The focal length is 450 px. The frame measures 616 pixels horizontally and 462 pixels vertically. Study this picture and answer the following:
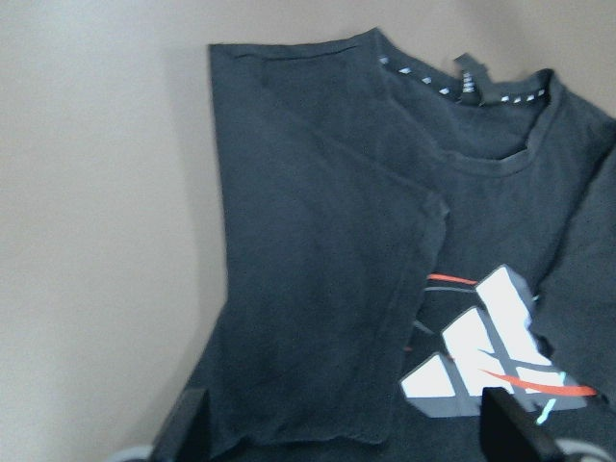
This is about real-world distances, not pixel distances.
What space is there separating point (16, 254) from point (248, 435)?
0.170 metres

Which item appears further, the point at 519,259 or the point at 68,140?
the point at 519,259

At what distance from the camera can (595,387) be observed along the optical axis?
35.5 cm

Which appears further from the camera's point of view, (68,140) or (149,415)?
(68,140)

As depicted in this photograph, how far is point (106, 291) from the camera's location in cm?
26.6

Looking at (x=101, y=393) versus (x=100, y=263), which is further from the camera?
(x=100, y=263)

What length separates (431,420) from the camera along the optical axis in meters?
0.304

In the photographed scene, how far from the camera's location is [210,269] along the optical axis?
293 millimetres

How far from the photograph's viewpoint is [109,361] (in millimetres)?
253

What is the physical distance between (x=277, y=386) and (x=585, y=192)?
1.172 ft

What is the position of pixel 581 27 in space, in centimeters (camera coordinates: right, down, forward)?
(33.9, -25.5, 55.1)

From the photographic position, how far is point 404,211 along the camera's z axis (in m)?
0.360

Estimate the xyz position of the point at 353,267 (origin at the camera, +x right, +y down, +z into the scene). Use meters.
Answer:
(0.033, 0.025, 0.329)

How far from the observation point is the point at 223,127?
32.7 centimetres

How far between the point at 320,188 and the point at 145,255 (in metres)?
0.135

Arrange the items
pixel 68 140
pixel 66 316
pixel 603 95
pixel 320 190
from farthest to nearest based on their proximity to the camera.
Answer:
pixel 603 95, pixel 320 190, pixel 68 140, pixel 66 316

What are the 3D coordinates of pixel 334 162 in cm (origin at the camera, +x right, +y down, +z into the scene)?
(2.0, -5.6, 35.1)

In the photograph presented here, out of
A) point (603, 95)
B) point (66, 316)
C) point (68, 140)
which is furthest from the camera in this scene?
point (603, 95)

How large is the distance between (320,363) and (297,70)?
0.742 ft

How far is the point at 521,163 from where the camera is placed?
42.0 cm

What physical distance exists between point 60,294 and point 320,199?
0.182 meters

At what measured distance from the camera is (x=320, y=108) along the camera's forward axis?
359 mm

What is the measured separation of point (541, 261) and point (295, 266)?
0.228 m
